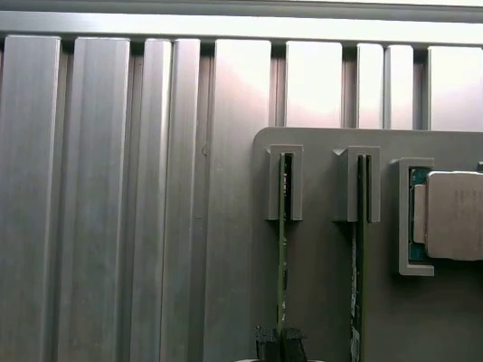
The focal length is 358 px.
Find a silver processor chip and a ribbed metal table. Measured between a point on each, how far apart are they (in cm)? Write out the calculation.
Silver processor chip: pixel (464, 215), depth ~ 17.1 cm
Ribbed metal table: pixel (108, 209), depth ~ 19.2 cm
Offset across the image ~ 18.1 cm
Depth offset = 19.2 - 17.1 = 2.1 cm
Distance = sqrt(offset across the image**2 + depth offset**2) = sqrt(18.1**2 + 2.1**2) = 18.2 cm
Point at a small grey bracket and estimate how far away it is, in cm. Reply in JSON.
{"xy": [285, 181], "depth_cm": 16.7}
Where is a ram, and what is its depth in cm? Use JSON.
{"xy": [282, 253], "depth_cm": 17.2}
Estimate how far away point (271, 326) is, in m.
0.185
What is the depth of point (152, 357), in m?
0.187
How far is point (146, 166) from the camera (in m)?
0.194
